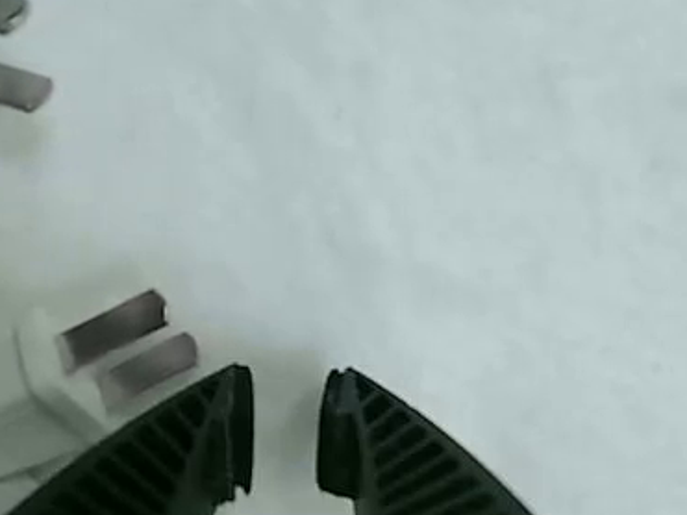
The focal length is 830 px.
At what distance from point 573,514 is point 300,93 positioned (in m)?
0.084

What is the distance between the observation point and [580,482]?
0.143m

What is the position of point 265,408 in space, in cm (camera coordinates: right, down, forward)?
(-1.3, 2.5, 13.9)

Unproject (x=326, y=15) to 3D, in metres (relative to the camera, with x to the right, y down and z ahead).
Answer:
(-0.003, -0.038, 0.134)

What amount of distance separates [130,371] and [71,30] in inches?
2.15

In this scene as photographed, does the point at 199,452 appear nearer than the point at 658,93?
Yes

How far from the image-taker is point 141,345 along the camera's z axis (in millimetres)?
134

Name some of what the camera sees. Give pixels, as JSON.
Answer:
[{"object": "white two-prong plug", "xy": [73, 367]}]

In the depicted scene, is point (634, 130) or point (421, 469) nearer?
point (421, 469)

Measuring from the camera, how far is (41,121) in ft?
0.434

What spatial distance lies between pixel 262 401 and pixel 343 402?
2.3cm

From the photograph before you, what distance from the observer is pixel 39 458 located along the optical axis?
121mm

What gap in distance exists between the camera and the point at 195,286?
0.447ft

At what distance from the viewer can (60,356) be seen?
115 millimetres

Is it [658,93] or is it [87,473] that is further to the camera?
[658,93]

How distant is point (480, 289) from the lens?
139 millimetres

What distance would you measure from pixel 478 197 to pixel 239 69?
4.4 centimetres

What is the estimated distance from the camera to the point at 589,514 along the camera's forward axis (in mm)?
144
